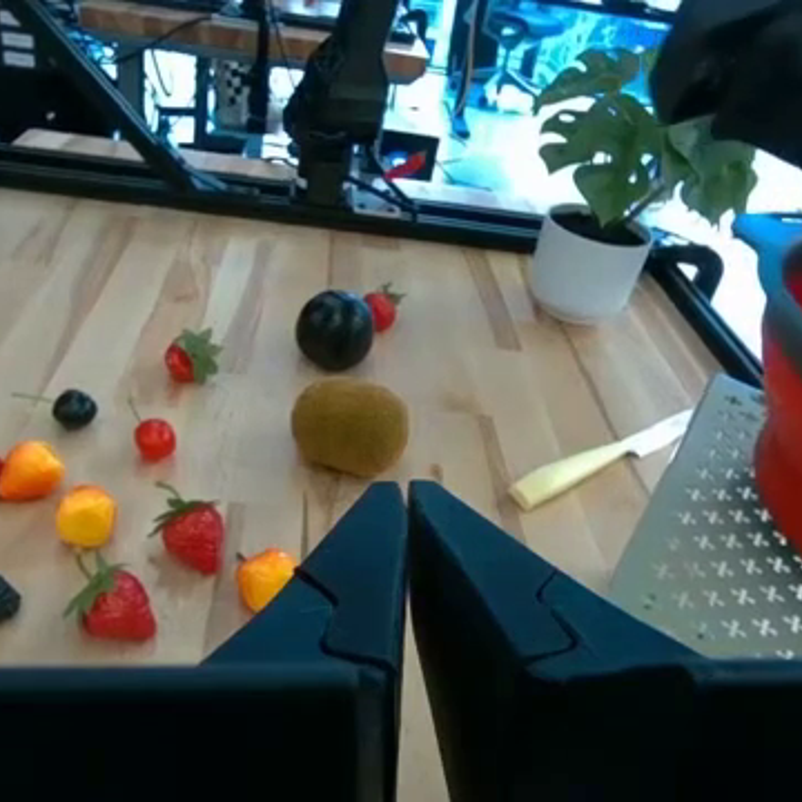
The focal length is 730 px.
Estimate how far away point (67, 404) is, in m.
0.441
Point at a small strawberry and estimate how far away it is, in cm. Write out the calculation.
Location: (188, 524)
Edges: (158, 524), (224, 534)
Span in the image = √((224 - 158)² + (534 - 524)²) = 67 px
Physical span ≈ 3.5 cm
Depth = focal length × physical span / span in the image = 730 × 3.5 / 67 = 38.1 cm
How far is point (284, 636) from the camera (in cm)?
6.2
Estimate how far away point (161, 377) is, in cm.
50.6
